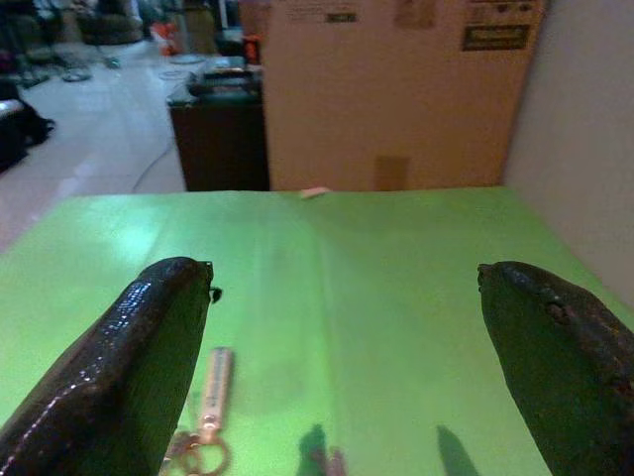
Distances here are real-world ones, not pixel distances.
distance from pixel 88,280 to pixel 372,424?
12.1 inches

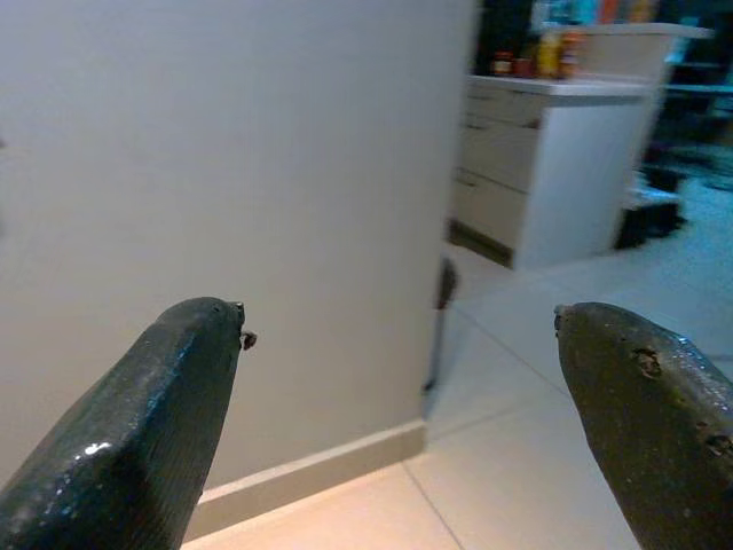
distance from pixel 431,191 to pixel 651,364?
29.9 inches

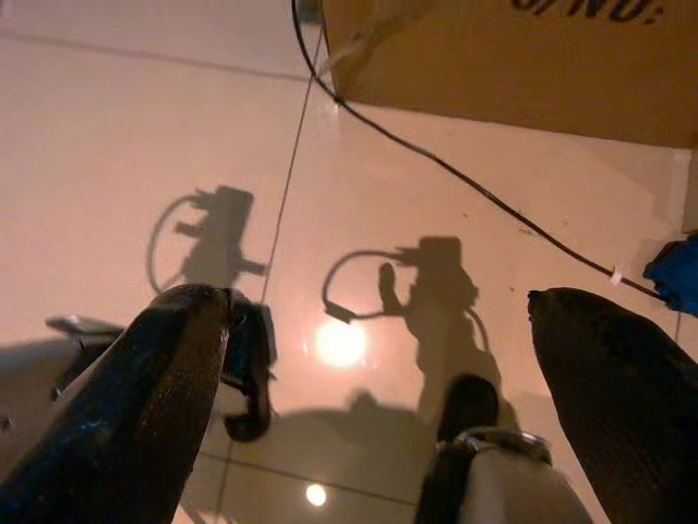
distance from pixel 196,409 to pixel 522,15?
18.0 inches

